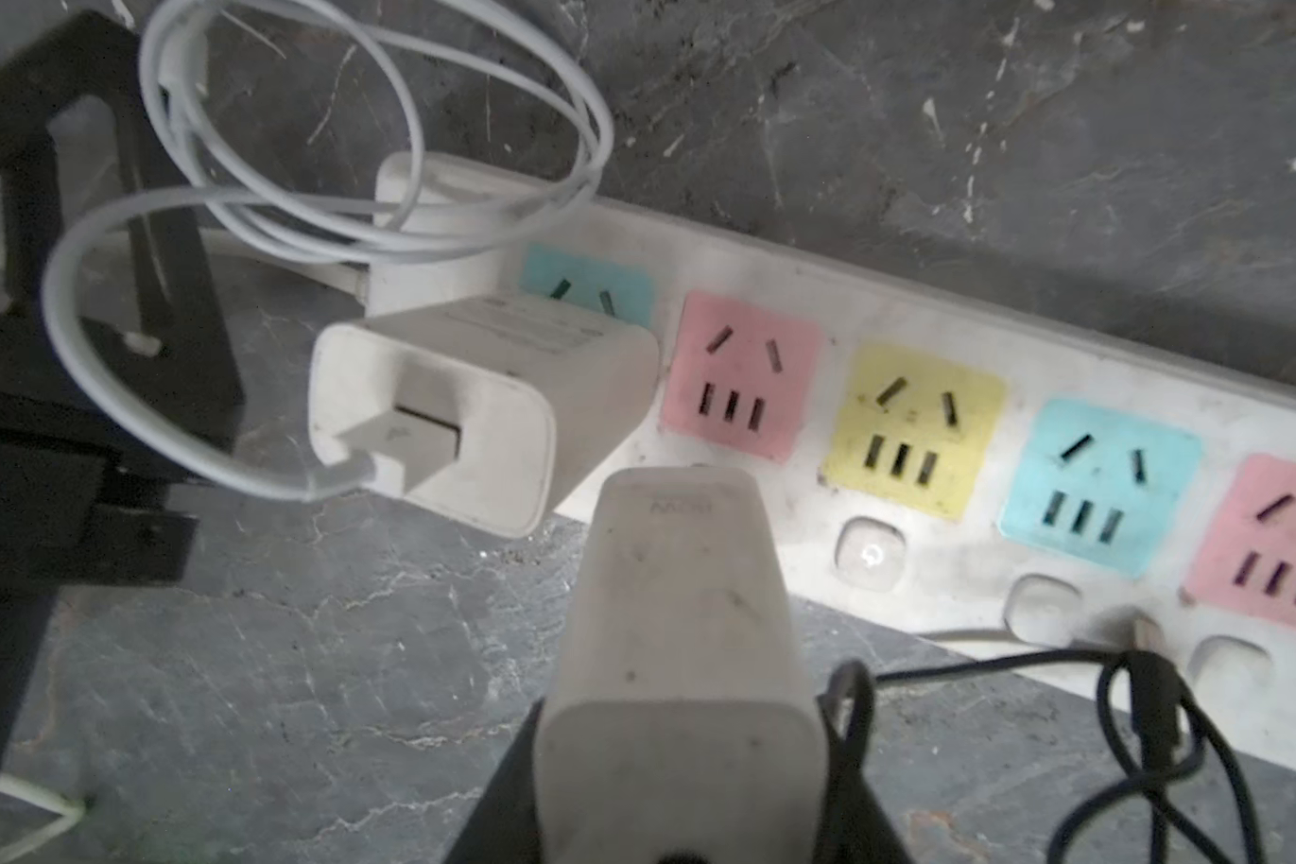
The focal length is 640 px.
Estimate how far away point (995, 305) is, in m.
0.160
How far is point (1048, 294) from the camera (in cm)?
16.3
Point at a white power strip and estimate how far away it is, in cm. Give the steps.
Location: (907, 313)
Endpoints: (1031, 649), (1126, 341)
Size in pixels = √((1126 - 1031)² + (649 - 341)²) = 322 px
Physical size ≈ 7.2 cm
Distance from the camera = focal length · physical size / size in pixels = 640 · 7.2 / 322 = 14.3 cm
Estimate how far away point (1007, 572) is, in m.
0.152
